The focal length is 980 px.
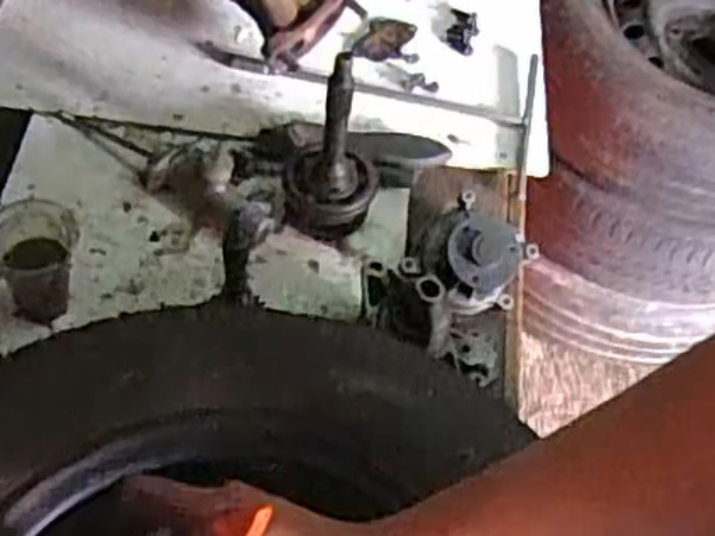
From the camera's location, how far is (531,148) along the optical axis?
95.8 centimetres

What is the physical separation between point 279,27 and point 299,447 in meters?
0.438

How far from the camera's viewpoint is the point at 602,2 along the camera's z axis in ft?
4.300

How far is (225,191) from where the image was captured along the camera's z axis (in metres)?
0.856

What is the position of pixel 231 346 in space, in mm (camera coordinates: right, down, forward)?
(-84, 53, 654)

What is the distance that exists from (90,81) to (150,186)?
0.143m

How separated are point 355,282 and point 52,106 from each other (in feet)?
1.097

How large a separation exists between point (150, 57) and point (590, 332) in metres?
0.856

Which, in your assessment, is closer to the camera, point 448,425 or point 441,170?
point 448,425

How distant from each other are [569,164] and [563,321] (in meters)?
0.307

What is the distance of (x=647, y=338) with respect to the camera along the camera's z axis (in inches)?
59.24

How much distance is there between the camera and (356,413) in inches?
25.04

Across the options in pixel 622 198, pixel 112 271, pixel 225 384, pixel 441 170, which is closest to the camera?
pixel 225 384

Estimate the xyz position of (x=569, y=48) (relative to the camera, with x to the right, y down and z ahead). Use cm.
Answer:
(26.7, -27.7, 123.7)

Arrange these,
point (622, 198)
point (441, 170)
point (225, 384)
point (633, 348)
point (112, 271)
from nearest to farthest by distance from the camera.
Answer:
point (225, 384) < point (112, 271) < point (441, 170) < point (622, 198) < point (633, 348)

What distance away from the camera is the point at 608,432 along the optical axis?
18.66 inches

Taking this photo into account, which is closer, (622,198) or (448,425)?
(448,425)

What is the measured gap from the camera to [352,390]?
63.9 centimetres

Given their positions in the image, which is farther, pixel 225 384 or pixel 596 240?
pixel 596 240

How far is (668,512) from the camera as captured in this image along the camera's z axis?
0.457 metres

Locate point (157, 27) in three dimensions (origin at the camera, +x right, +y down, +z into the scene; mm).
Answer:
(-205, -247, 1006)

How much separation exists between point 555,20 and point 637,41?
0.171 metres

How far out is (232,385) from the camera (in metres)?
0.634
